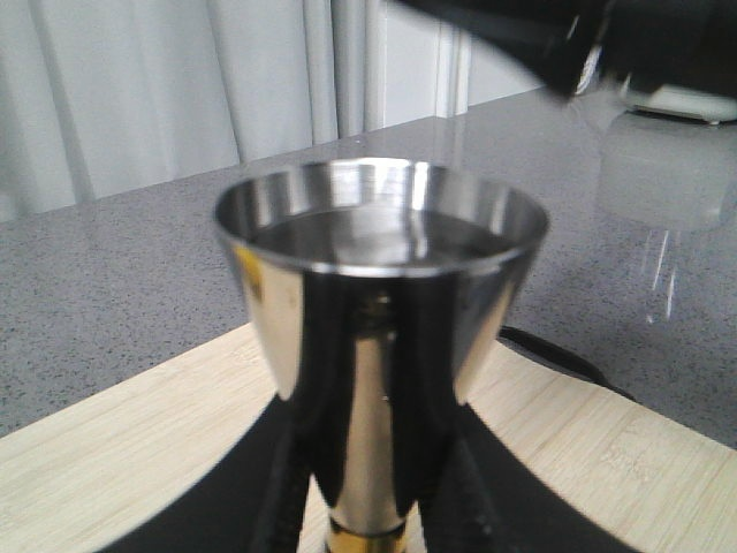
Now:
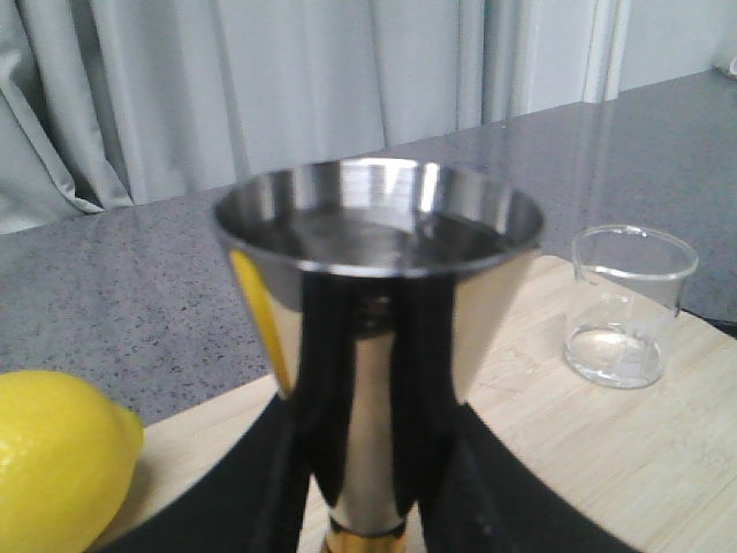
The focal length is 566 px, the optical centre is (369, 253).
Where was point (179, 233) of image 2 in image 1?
out of view
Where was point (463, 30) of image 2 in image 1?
[312, 48]
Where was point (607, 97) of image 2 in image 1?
[457, 112]
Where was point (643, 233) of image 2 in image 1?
hidden
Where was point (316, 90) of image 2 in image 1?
[158, 107]
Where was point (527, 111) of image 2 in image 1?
[383, 125]
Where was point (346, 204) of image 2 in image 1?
moved
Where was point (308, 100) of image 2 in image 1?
[151, 117]
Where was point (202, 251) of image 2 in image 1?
[22, 279]
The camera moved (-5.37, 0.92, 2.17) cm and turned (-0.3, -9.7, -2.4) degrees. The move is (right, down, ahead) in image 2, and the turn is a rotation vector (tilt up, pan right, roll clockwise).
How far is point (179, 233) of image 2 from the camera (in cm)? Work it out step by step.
Match in image 1: out of view, so can't triangulate
Depth by eye ~ 47.6 cm
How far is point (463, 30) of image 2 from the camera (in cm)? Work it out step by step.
Match in image 1: (312, 48)
Lens distortion: small
Without the rotation = (312, 48) rotated by (0.3, 9.7, 2.4) degrees = (417, 45)
Parallax in x = 417 - 463 = -46 px
Pixels from centre = 417 - 369 = 48 px
Depth = (focal length * move right - pixels from centre * move ahead) / parallax = (566 * (-5.37) - 48 * 2.17) / (-46) = (-3039.42 - 104.16) / (-46) = -3143.58 / (-46) = 68.3 cm
